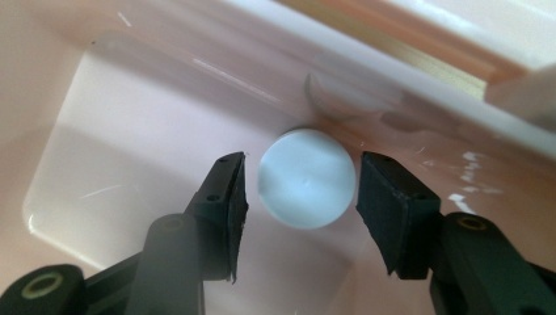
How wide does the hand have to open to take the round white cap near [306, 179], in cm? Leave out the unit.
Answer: 4
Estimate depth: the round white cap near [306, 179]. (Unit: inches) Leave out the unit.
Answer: 4
